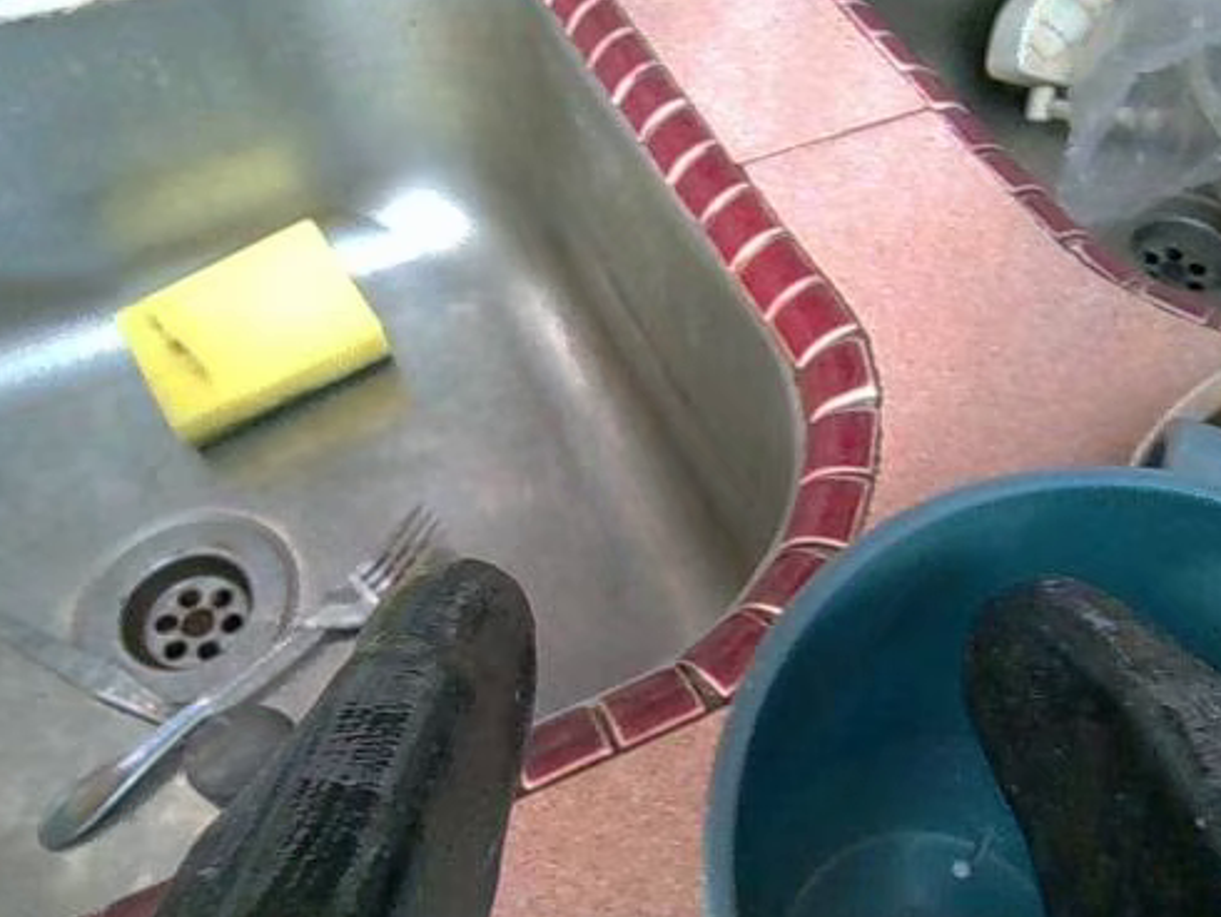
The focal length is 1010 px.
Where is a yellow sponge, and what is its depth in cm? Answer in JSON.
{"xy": [267, 322], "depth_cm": 42.5}
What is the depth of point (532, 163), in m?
0.397
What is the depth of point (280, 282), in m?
0.431
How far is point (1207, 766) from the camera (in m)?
0.067
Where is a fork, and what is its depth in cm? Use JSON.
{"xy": [345, 606], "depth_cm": 39.2}
